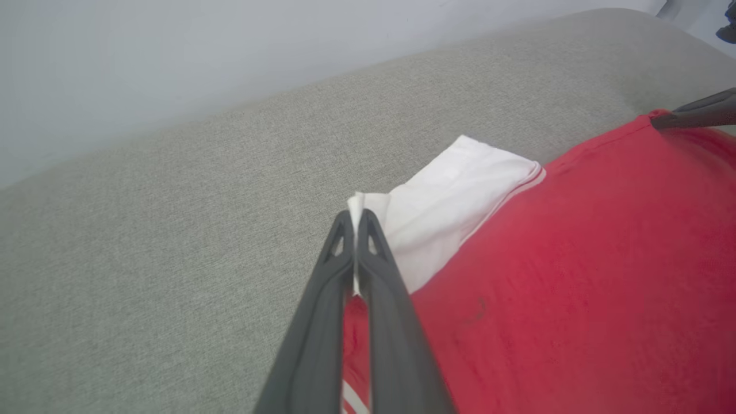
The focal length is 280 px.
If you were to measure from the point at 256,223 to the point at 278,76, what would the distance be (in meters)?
0.338

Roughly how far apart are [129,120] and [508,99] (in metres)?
0.539

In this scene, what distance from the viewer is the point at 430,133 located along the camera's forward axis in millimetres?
285

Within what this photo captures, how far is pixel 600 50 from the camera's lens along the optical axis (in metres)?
0.377

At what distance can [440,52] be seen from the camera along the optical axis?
0.387 m

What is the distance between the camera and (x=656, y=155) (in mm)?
266

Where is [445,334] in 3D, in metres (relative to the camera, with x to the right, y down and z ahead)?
(0.050, 0.090, 0.183)

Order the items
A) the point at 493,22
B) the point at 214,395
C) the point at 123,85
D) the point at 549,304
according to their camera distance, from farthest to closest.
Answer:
the point at 493,22 > the point at 123,85 > the point at 549,304 > the point at 214,395

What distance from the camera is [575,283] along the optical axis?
0.670 feet

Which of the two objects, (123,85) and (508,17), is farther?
(508,17)

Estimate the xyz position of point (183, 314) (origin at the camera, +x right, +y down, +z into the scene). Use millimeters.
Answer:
(-130, 82, 193)

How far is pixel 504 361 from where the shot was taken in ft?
0.583

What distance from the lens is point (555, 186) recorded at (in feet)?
0.811

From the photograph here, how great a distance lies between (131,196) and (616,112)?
0.503 metres

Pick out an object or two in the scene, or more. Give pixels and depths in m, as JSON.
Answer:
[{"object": "pale wall", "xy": [173, 57], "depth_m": 0.387}]

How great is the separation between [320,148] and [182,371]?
0.204 metres

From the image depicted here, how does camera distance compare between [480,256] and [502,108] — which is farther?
[502,108]

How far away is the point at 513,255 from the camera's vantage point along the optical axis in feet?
0.699
